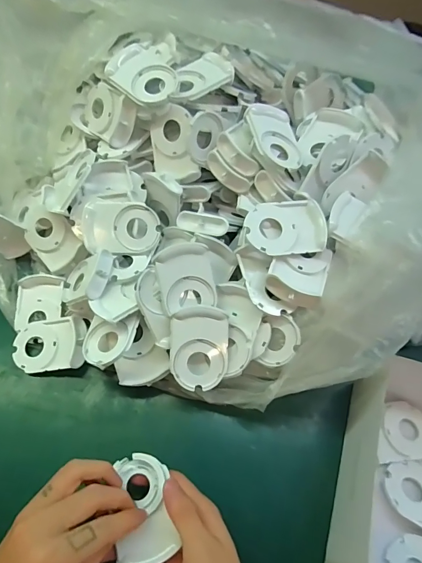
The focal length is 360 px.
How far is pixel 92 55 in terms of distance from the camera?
1.419 feet

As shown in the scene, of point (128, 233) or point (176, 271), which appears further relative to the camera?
point (128, 233)

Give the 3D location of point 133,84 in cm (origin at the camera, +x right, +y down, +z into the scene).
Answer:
(-8.7, -22.0, 40.9)

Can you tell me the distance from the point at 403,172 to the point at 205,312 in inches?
10.13

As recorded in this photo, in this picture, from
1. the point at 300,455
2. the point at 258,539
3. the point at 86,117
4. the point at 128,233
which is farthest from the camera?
the point at 86,117

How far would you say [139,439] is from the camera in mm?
379

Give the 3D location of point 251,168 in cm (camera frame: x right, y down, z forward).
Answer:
(4.4, -12.5, 40.3)

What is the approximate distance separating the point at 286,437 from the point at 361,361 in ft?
0.415

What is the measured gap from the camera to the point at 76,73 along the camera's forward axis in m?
0.438

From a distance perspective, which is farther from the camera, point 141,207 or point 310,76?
point 310,76

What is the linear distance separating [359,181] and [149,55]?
281 mm

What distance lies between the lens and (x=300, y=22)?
0.402 metres

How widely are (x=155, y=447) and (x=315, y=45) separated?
483 mm

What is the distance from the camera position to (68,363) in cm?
38.8

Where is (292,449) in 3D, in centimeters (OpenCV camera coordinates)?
(8.6, 17.5, 37.6)

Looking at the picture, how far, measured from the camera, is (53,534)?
242 mm

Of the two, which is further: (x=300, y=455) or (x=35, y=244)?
(x=35, y=244)

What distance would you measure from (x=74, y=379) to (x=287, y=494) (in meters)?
0.256

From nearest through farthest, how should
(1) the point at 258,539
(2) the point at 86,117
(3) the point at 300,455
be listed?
(1) the point at 258,539 < (3) the point at 300,455 < (2) the point at 86,117

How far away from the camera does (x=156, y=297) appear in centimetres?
36.8

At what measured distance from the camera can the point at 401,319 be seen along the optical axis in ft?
1.058

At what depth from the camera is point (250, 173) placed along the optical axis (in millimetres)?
405

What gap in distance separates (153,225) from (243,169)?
11.8 cm
